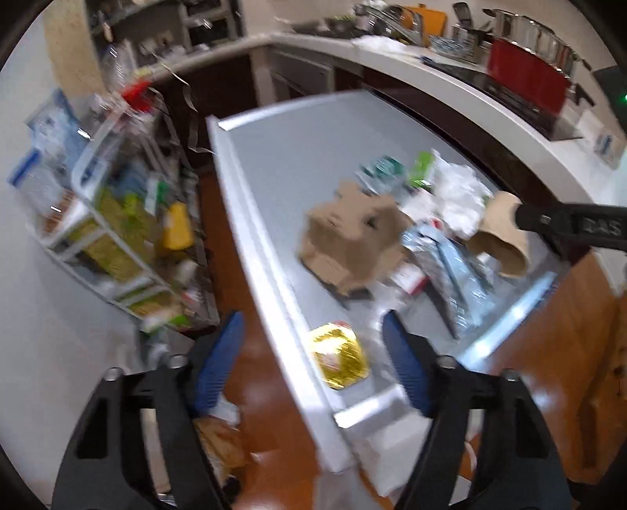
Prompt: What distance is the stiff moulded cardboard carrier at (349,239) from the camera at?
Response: About 0.183 meters.

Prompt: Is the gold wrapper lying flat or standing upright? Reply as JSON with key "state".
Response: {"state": "lying flat"}

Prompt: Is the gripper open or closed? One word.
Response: Open

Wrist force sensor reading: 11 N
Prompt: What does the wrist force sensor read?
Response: It reads 11 N.

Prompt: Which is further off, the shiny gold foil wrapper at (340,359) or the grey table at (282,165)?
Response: The grey table.

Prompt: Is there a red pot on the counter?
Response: Yes, there is.

